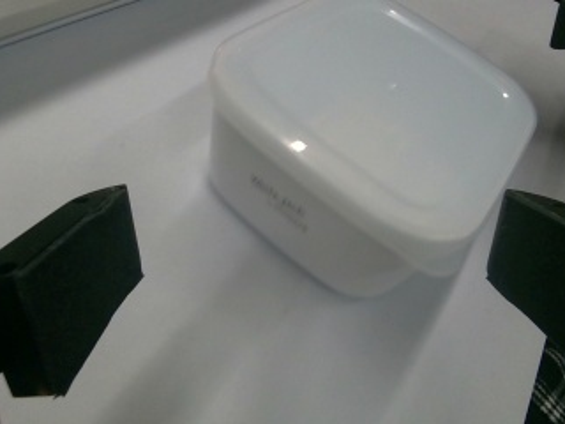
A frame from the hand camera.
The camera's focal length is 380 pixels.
Input: how far point 159,52 from point 341,234
[A] 0.167 metres
[B] 0.111 metres
Output: [A]
Input: So how far away from us is point 405,327 in this picture?
[A] 0.078 metres
[B] 0.169 metres
Output: [B]
Input: Which one's nearer, point 198,52 or point 424,122?
[A] point 424,122
[B] point 198,52
Output: [A]
Input: Length of the straight line joining point 405,327 and point 299,131?
[A] 0.055 metres
[B] 0.189 metres
[C] 0.102 metres
Output: [C]
Input: Between point 361,23 and point 341,234, which is nearer the lens?
[A] point 341,234
[B] point 361,23
Output: [A]
Input: Checking: how far is point 159,52 from my camera right now?
[A] 0.230 metres
[B] 0.123 metres
[C] 0.428 metres
[D] 0.798 metres
Output: [A]
Input: Guess how far point 299,131 is from the lens.
[A] 0.125 metres
[B] 0.070 metres
[C] 0.224 metres
Output: [A]
